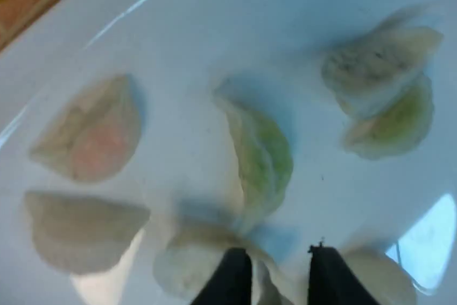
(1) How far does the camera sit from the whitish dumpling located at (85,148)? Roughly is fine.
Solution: About 186 mm
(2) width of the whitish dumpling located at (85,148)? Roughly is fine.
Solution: About 40 mm
